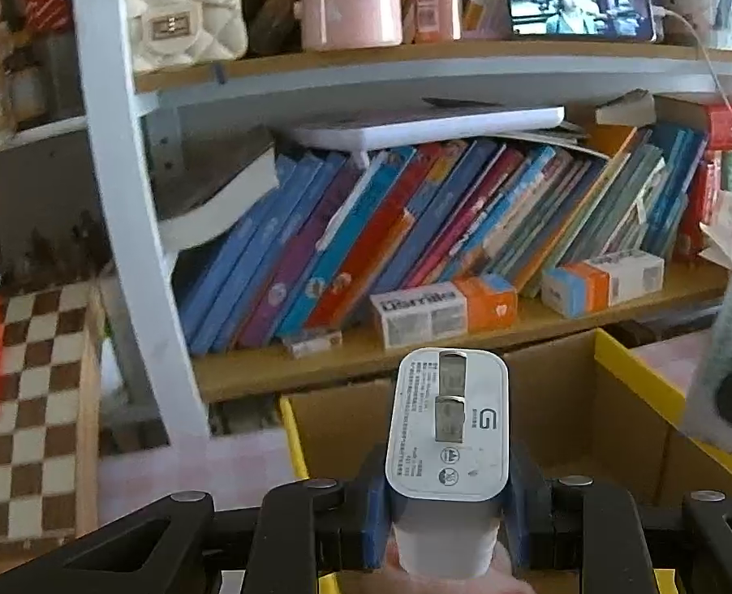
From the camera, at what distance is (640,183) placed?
2.149 ft

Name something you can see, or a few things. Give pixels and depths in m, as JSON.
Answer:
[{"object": "white charger", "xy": [448, 440], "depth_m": 0.123}, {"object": "yellow box", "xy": [639, 389], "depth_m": 0.373}]

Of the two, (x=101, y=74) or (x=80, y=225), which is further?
(x=80, y=225)

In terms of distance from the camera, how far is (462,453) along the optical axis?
0.120 metres

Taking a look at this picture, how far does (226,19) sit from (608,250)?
49.1 centimetres

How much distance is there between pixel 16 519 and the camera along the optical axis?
0.376 meters

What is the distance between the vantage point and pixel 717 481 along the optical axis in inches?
11.69

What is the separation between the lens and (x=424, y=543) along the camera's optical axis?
0.125 meters

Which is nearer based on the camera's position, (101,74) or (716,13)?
(101,74)

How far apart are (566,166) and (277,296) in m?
0.341

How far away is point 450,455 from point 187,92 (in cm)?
53.6

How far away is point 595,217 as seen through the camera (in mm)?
656

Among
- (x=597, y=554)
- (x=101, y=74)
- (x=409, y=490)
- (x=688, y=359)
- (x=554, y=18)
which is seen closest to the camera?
(x=597, y=554)

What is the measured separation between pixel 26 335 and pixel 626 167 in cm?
65.7

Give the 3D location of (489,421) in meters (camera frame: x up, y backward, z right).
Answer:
(-0.026, -0.124, 0.026)

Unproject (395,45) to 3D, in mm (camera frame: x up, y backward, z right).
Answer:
(213, -483, 20)

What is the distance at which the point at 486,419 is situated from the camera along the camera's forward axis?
0.125m

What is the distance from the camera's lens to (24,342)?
489mm
